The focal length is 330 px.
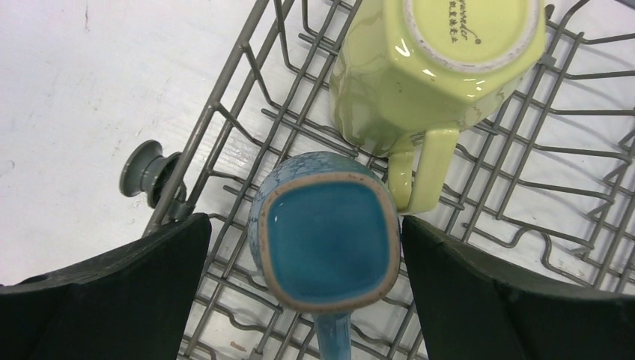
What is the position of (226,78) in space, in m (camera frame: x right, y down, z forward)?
(-0.038, -0.045, 0.139)

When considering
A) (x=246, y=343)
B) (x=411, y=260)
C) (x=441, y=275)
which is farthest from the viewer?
(x=246, y=343)

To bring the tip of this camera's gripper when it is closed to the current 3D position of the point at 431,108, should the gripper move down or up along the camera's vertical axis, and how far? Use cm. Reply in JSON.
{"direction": "up", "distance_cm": 4.6}

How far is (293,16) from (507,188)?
198 millimetres

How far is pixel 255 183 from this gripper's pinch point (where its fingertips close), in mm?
88

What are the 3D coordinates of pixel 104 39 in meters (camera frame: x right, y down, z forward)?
(-0.152, -0.104, 0.231)

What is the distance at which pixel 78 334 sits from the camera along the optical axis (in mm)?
69

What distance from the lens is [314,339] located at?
0.740 feet

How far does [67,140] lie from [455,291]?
0.263 meters

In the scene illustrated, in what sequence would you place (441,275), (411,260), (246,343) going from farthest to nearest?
(246,343), (411,260), (441,275)

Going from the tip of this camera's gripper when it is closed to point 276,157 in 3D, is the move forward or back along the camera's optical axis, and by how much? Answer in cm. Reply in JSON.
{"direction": "forward", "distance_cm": 7.9}

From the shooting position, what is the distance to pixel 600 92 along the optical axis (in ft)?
0.783

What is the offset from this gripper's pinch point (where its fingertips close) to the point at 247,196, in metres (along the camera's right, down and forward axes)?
(-0.042, -0.009, 0.075)

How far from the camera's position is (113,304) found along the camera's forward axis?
0.080 metres

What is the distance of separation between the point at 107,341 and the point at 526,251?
0.842ft

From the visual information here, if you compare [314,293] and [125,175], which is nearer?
[314,293]

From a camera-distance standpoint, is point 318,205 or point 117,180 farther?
point 117,180

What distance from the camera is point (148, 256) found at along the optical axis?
3.79 inches

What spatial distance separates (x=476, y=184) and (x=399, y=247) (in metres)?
0.145

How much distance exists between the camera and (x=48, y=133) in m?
0.228

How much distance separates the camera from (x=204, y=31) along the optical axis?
0.233m

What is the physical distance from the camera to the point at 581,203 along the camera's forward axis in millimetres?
236

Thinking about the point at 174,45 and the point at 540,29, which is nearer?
the point at 540,29

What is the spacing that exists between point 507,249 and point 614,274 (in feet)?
0.262

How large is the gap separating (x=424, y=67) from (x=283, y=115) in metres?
0.133

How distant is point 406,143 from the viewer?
0.551 ft

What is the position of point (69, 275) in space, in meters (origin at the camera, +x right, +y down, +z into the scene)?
(-0.059, 0.022, 0.077)
